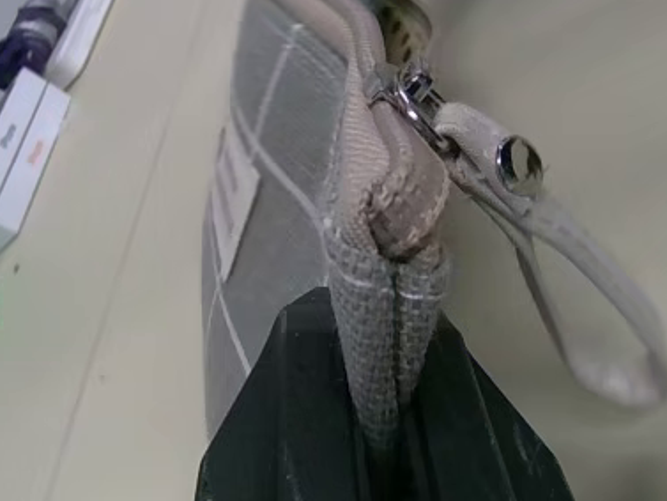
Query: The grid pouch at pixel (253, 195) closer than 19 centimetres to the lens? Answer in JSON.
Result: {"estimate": true}
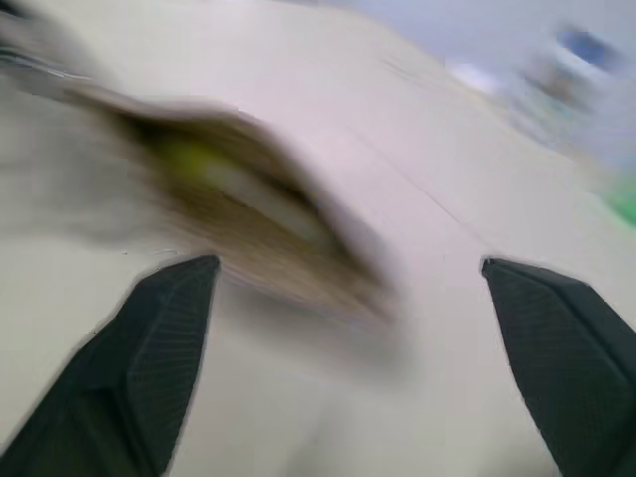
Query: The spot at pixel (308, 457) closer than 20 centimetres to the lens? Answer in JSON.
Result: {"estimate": true}
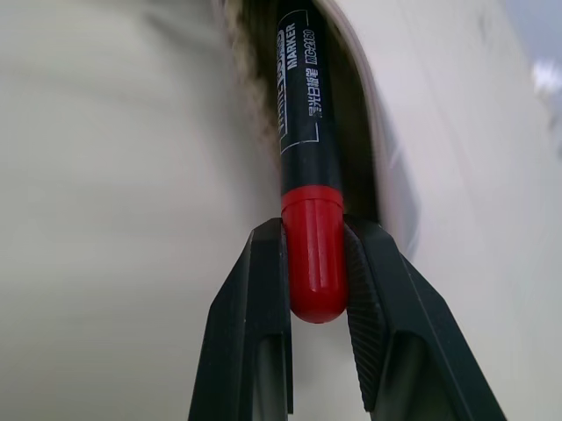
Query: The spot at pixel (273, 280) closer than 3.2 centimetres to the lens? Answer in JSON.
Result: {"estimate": false}
